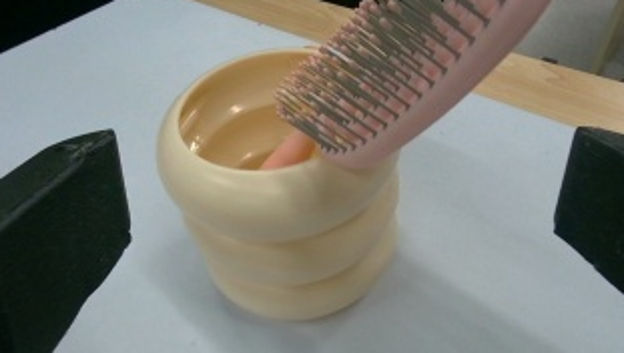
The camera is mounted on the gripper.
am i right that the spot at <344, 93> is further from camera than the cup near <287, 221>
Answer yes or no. No.
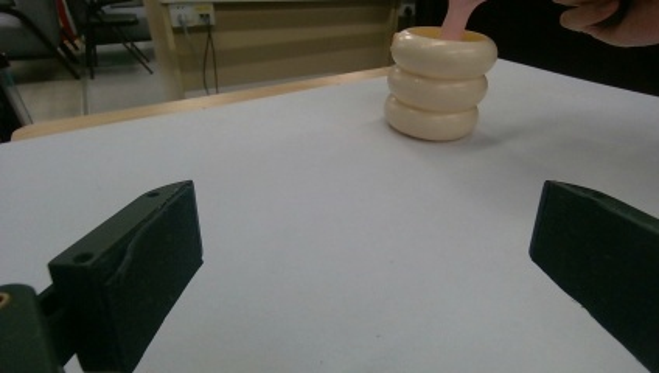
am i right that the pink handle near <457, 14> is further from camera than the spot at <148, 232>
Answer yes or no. Yes.
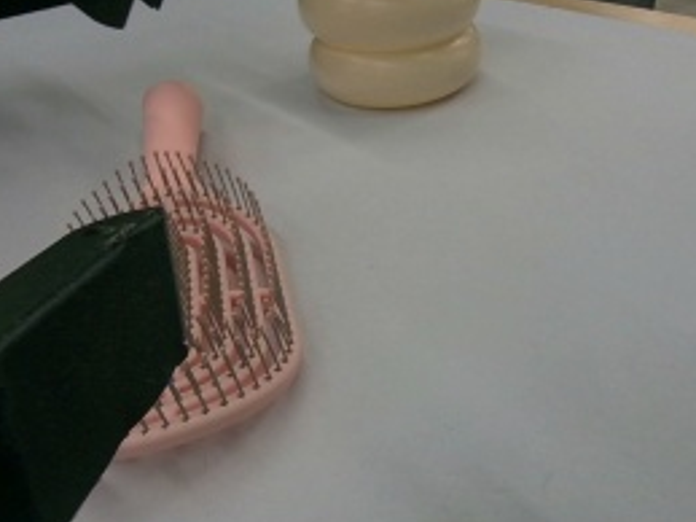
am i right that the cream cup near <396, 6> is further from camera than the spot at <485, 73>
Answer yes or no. No.
